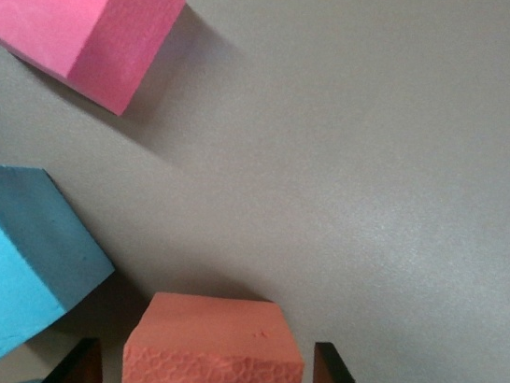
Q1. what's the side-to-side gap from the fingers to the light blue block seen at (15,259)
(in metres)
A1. left 0.06

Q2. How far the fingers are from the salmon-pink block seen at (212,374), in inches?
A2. 2

